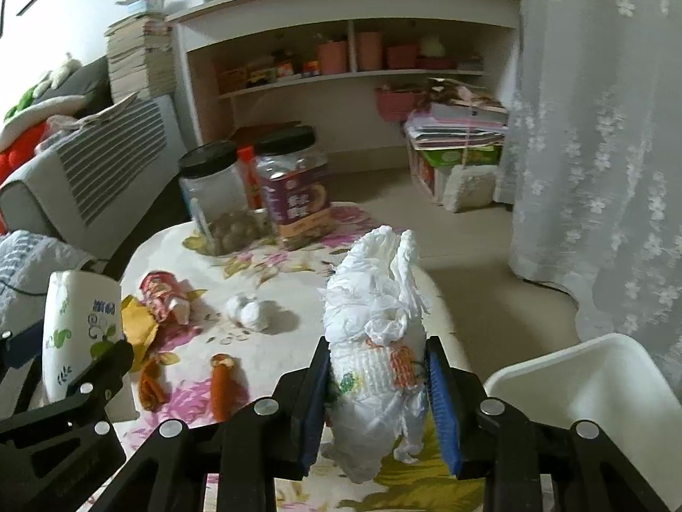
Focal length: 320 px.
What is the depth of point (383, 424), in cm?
9.0
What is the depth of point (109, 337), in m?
0.126
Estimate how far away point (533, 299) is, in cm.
71.0
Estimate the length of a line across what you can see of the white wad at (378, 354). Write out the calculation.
Real size: about 3.1 cm
Endpoints: (330, 354), (424, 354)
Size in the image = 424 - 330 = 94 px
